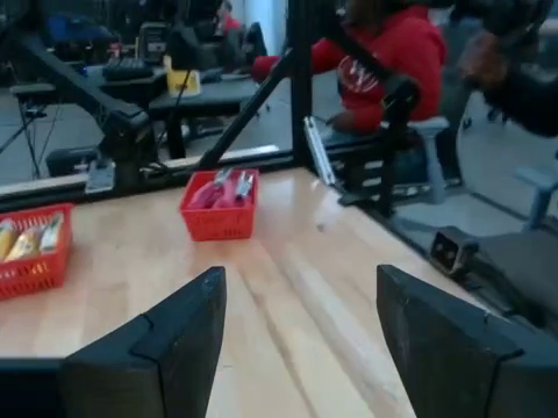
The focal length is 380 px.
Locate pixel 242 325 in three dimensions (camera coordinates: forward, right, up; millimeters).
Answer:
(393, -39, -123)

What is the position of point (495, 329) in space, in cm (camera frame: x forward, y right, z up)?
(6.9, 3.9, -2.2)

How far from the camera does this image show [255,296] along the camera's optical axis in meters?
0.432

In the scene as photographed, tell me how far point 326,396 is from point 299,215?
12.69 inches

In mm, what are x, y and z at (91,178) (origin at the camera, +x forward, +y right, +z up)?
(713, -364, 60)

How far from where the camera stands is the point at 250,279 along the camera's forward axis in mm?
461

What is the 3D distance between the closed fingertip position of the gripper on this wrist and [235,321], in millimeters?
310

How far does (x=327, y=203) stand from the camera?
63.7 cm

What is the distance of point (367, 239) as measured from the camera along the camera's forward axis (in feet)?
1.749

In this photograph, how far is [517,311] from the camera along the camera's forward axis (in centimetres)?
39.8

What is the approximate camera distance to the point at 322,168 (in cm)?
72.4

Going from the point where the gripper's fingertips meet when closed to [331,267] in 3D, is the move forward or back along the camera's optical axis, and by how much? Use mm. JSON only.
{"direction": "forward", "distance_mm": 370}

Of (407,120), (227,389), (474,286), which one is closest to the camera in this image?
(227,389)

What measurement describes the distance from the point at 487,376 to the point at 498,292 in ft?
1.361

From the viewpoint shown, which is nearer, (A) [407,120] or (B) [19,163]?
(A) [407,120]

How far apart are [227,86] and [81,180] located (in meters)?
0.658

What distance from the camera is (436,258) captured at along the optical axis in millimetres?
466

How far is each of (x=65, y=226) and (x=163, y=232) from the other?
0.437 feet

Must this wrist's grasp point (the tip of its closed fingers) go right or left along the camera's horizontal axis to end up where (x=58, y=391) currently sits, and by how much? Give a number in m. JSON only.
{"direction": "left", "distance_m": 0.027}

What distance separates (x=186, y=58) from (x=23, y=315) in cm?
37.4

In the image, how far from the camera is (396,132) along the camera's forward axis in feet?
2.800

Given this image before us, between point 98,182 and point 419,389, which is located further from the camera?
point 98,182

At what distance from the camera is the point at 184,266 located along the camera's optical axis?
48.7cm

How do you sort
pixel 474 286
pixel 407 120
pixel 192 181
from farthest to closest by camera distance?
pixel 407 120 → pixel 192 181 → pixel 474 286

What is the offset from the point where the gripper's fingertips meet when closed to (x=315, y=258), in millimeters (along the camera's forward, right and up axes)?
(389, 42, -45)

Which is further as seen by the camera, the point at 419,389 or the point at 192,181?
the point at 192,181

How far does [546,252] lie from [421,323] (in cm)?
85.5
